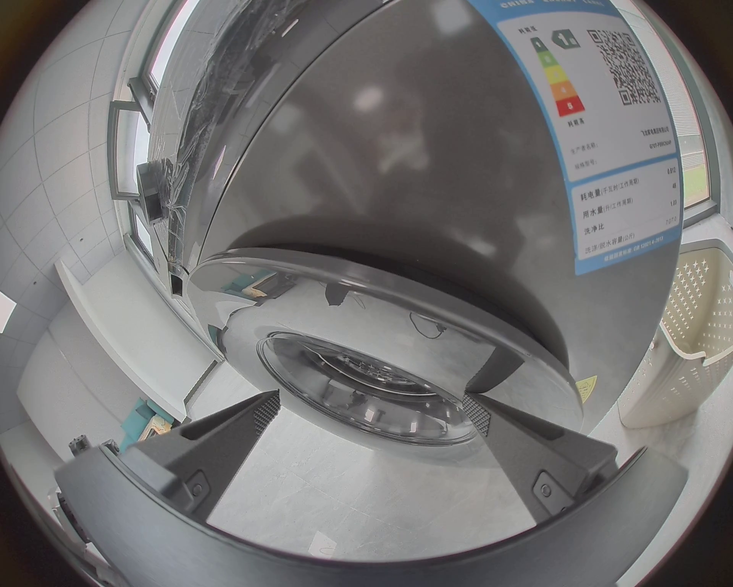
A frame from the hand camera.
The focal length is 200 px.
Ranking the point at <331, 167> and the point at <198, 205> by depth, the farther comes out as the point at <198, 205>.
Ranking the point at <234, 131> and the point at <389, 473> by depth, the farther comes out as the point at <389, 473>.
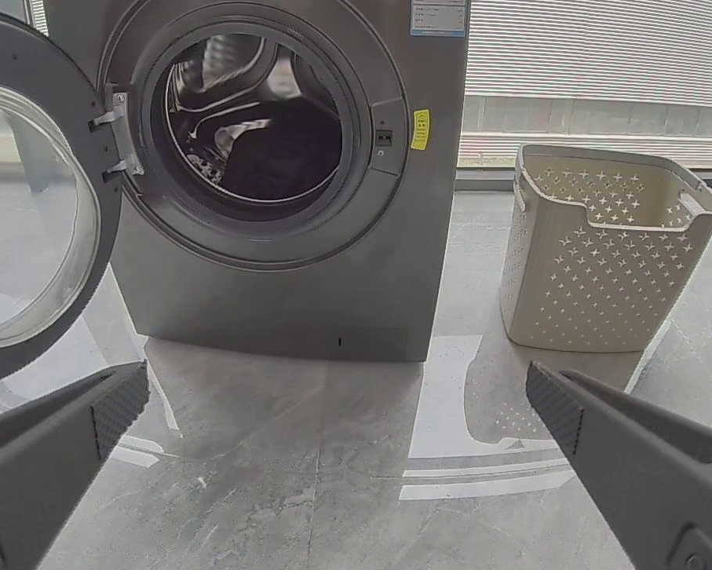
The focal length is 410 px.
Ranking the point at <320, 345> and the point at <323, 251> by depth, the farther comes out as the point at <320, 345>.
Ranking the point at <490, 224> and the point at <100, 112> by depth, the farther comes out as the point at <490, 224>.
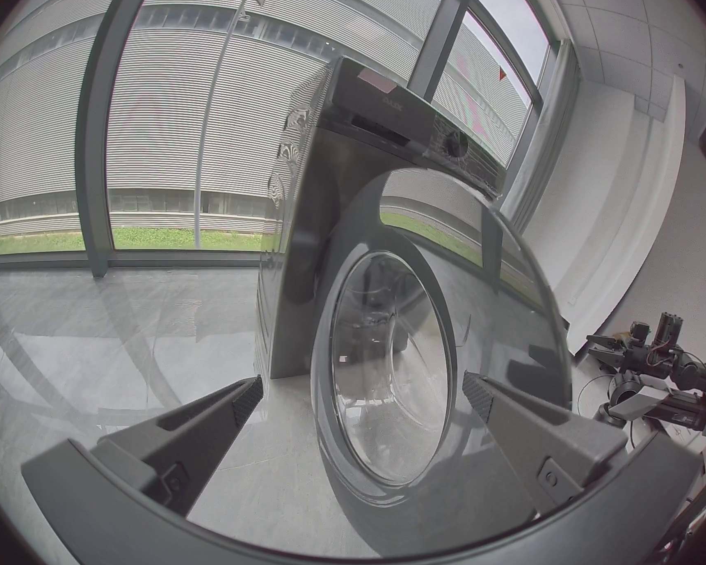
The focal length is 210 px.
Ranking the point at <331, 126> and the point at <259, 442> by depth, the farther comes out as the point at <259, 442>.
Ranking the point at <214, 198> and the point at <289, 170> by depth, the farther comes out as the point at <214, 198>.
